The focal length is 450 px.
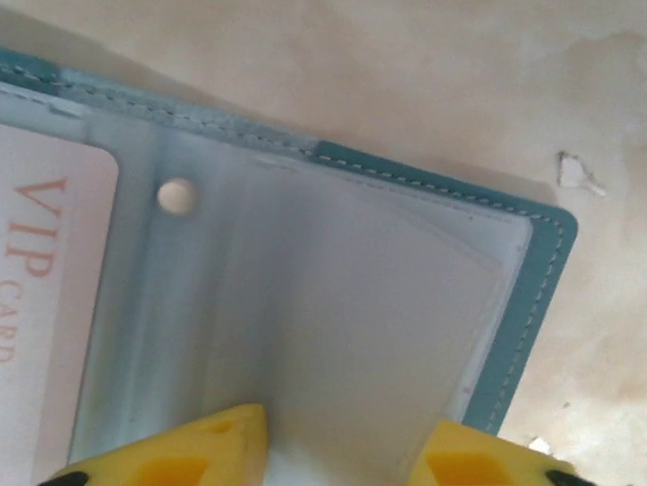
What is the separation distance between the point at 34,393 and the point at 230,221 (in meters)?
0.048

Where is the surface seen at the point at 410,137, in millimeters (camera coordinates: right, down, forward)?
(17, -21, 89)

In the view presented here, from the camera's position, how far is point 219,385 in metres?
0.086

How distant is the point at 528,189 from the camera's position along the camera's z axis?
98mm

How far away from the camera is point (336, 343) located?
0.087 meters

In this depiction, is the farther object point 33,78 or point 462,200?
point 462,200

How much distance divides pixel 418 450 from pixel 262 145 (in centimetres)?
5.8

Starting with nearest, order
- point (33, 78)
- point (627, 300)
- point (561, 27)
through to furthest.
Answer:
point (33, 78), point (561, 27), point (627, 300)

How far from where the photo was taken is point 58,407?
8.0 cm

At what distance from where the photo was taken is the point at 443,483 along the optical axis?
0.229 ft

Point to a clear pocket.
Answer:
(394, 319)

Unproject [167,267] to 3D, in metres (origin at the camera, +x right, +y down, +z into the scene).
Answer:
(-0.028, 0.004, 0.079)

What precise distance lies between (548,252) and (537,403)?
4.2 cm

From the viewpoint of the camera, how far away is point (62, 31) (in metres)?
0.071

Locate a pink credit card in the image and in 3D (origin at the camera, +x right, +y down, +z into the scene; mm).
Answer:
(19, 319), at (-53, 13, 75)

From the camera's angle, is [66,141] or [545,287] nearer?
[66,141]

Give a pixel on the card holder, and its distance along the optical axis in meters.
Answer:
(539, 296), 0.101 meters

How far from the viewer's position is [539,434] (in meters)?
0.116

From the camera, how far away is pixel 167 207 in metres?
0.077

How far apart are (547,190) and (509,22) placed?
0.036 m
